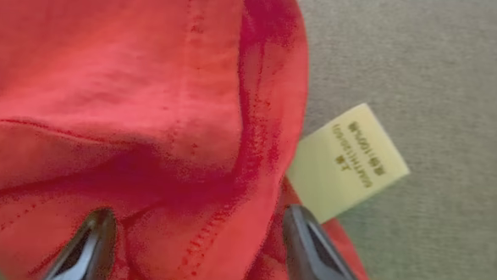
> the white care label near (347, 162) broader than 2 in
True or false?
false
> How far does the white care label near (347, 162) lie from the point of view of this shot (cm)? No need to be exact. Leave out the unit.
12
